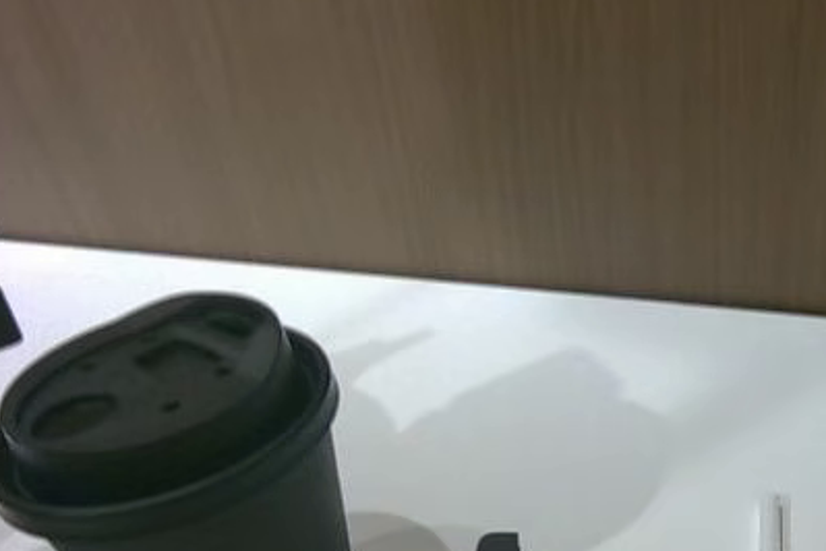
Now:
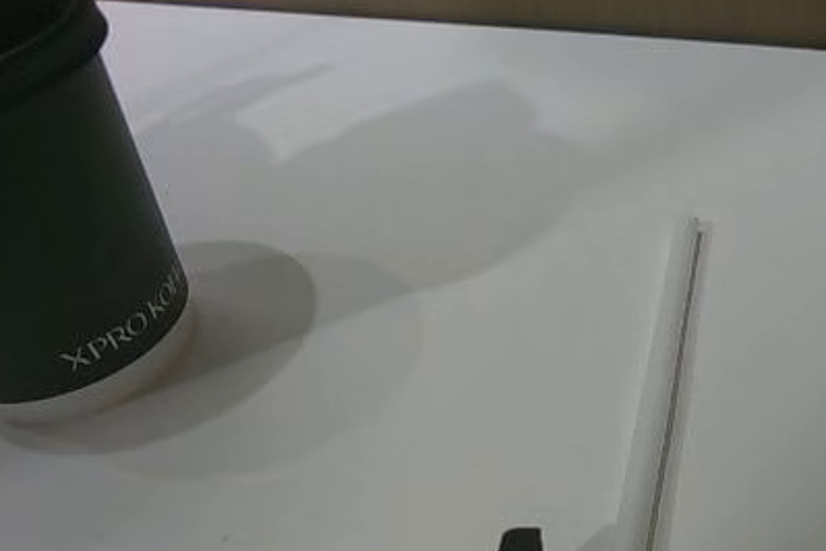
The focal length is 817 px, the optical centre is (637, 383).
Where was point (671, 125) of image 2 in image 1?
[738, 394]
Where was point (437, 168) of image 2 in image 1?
[542, 438]
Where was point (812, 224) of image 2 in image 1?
out of view
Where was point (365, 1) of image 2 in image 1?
[456, 268]
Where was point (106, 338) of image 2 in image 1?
out of view
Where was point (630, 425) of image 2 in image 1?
out of view
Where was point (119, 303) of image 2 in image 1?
out of view
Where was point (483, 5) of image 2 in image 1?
[561, 275]
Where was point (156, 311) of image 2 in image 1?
out of view
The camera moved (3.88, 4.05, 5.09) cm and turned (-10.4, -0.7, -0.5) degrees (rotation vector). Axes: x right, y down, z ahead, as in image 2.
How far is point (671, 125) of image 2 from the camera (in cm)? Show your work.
Match in image 1: (738, 394)
Lens distortion: small
Corrected for the turn = (738, 394) rotated by (10.4, 0.7, 0.5) degrees = (750, 245)
Parallax in y = 245 − 125 = 120 px
Pixels from centre = 245 − 383 = -138 px
Depth = (focal length × move down − pixels from centre × move ahead) / parallax = (817 × 4.05 − (-138) × 5.09) / 120 = (3308.85 − (-702.42)) / 120 = 4011.27 / 120 = 33.4 cm
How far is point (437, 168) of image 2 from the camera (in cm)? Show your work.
Match in image 1: (542, 438)
Lens distortion: small
Corrected for the turn = (542, 438) rotated by (10.4, 0.7, 0.5) degrees = (552, 288)
Parallax in y = 288 − 168 = 120 px
Pixels from centre = 288 − 383 = -95 px
Depth = (focal length × move down − pixels from centre × move ahead) / parallax = (817 × 4.05 − (-95) × 5.09) / 120 = (3308.85 − (-483.55)) / 120 = 3792.4 / 120 = 31.6 cm
